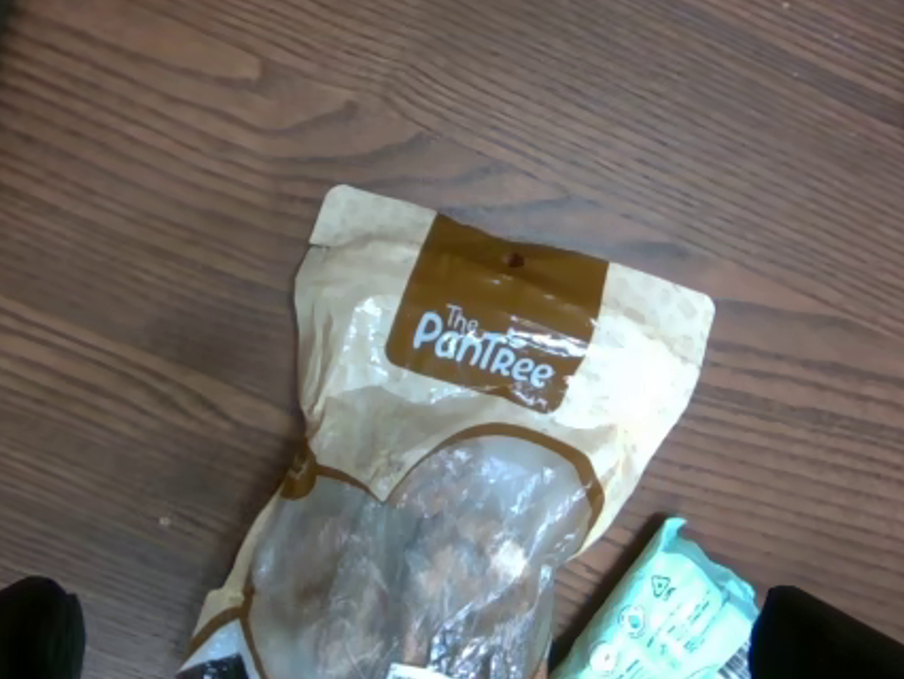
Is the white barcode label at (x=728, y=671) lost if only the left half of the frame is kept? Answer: Yes.
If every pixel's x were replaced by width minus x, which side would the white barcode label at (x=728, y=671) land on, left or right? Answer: Left.
